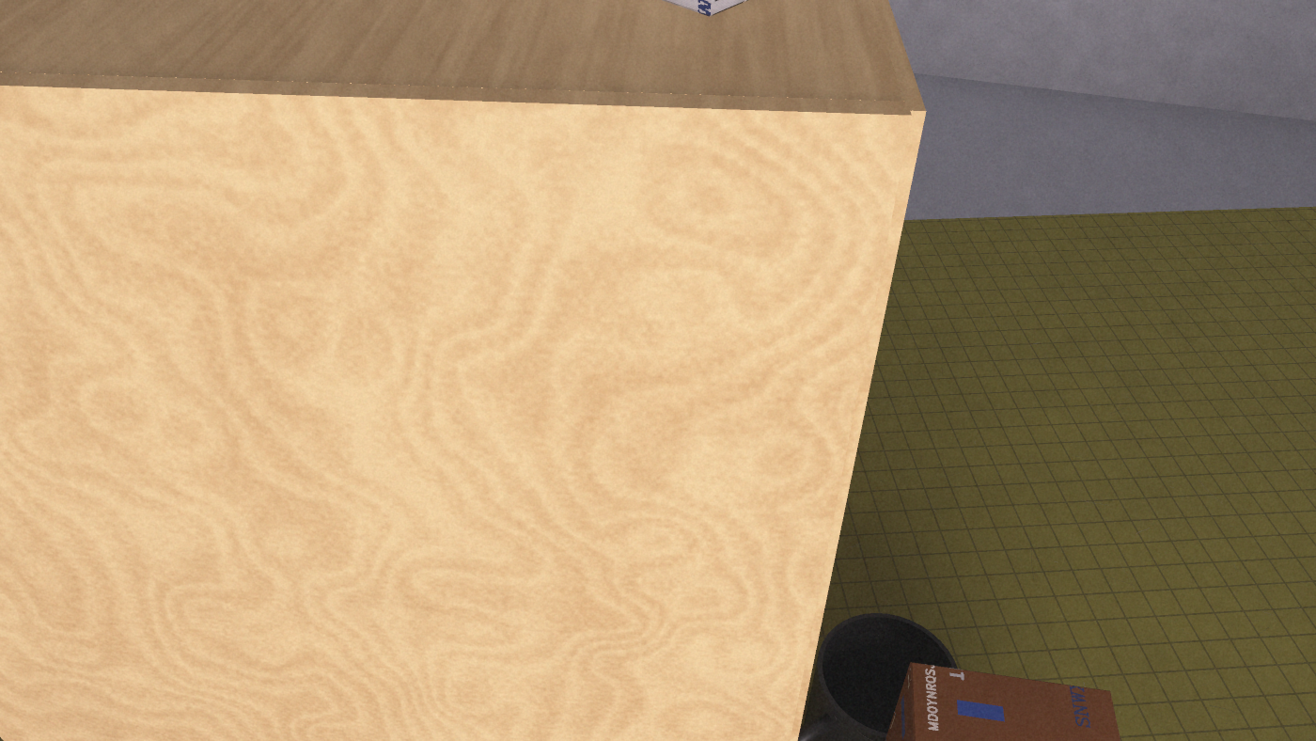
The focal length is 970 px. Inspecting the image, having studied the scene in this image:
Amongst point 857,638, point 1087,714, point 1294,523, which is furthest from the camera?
point 1294,523

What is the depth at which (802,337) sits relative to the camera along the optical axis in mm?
235

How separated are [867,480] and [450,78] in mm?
664

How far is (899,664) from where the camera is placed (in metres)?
0.63

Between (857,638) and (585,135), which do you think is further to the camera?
(857,638)

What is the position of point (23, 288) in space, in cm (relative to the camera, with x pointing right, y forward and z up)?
(-15.6, 23.8, 2.0)

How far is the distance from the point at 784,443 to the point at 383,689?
0.622 feet

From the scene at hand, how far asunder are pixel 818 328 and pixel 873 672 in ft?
1.57

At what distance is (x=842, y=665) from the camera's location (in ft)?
2.09

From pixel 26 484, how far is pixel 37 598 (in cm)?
6.2

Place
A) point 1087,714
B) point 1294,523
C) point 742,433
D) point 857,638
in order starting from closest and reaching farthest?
point 742,433, point 1087,714, point 857,638, point 1294,523

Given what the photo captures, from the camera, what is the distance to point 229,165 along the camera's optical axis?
0.21 m

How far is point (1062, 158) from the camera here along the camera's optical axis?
2518mm

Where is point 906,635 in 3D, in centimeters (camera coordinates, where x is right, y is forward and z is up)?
(15.7, 61.1, -16.7)

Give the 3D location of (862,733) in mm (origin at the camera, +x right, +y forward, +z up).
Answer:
(117, 551, -207)

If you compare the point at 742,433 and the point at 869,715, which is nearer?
the point at 742,433

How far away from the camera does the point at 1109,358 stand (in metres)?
0.94

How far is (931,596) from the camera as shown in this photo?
726 mm

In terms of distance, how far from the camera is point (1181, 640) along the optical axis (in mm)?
699

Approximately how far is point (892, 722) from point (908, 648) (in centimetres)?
10.4

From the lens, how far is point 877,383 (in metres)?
0.91

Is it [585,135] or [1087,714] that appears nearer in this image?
[585,135]

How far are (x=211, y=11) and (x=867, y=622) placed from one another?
50.8cm
